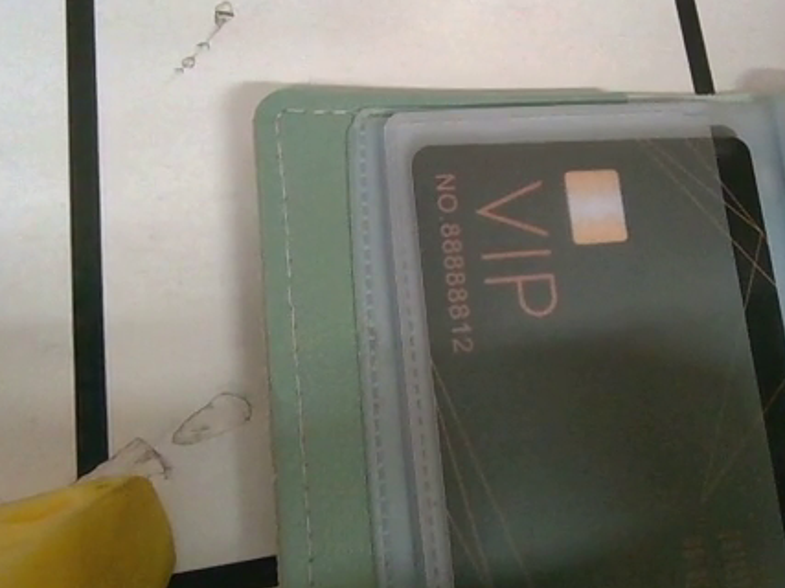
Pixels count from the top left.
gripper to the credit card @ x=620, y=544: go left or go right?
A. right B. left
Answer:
A
